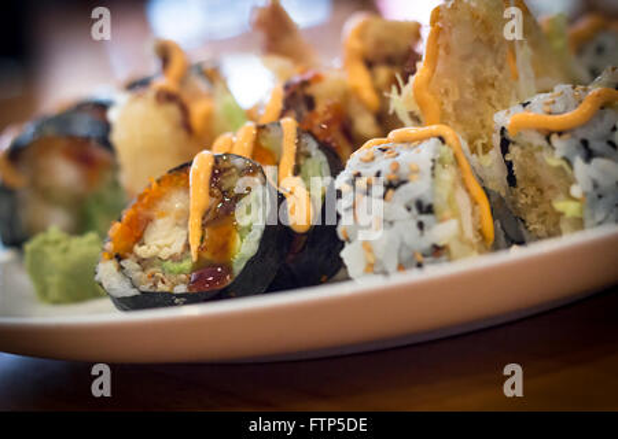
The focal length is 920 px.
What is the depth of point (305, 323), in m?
0.18
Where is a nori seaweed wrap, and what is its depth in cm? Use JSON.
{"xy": [220, 250], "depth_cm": 21.9}
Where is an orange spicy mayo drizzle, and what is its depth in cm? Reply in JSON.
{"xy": [460, 162], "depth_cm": 20.4}
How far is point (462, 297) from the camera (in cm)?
17.8
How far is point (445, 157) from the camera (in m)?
0.20
